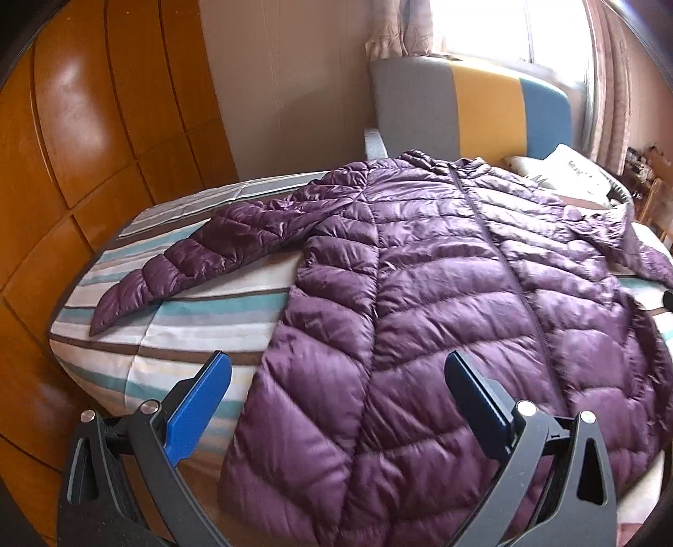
Give me the direct distance from the large purple quilted puffer jacket @ (442, 295) to the striped bedspread @ (189, 333). Answer in centimetres. Digits only. -> 27.8
depth from camera for the large purple quilted puffer jacket @ (442, 295)
Answer in centimetres. Digits only. -> 22.2
Which one is closer to the lens, the striped bedspread @ (189, 333) or point (317, 450), in this image? -> point (317, 450)
How far back from the lens is point (482, 112) (centimetres)? Digits only. -> 80.8
How far from the camera would you say point (343, 95) is (centimetres)? Digits only. -> 113.4
What is the distance between point (183, 378) and point (482, 112), measured point to point (centimetres)? Digits only. -> 128.1
